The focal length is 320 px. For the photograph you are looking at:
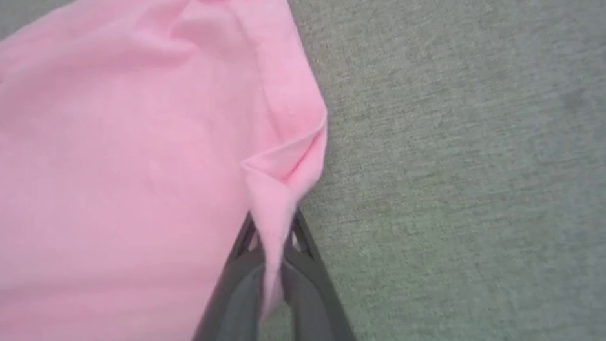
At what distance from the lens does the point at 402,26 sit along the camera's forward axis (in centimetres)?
11.6

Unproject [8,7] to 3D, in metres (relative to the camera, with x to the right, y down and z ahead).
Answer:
(-0.180, -0.101, 0.172)

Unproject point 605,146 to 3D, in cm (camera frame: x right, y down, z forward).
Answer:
(8.4, -0.7, 9.7)

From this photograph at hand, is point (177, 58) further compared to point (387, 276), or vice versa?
point (177, 58)

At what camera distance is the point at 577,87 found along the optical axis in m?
0.103

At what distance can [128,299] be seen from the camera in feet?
0.352

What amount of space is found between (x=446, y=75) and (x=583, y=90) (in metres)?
0.038

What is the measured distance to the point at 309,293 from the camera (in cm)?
6.9

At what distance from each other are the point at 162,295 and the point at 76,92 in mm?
92

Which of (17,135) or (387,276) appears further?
(17,135)

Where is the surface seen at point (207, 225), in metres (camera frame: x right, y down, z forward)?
(-0.033, 0.019, 0.107)

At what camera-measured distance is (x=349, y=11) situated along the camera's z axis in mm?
121

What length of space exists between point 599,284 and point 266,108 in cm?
10.6

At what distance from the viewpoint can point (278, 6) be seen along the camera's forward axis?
0.119m

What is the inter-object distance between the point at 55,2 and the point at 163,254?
16.1 centimetres

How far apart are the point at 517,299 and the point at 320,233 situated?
0.185 feet

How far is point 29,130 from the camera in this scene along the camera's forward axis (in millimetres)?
125

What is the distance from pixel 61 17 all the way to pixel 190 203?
0.378 ft

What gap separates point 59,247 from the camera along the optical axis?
110mm

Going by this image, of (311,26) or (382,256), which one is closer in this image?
(382,256)

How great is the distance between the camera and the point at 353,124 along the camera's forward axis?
0.112 meters
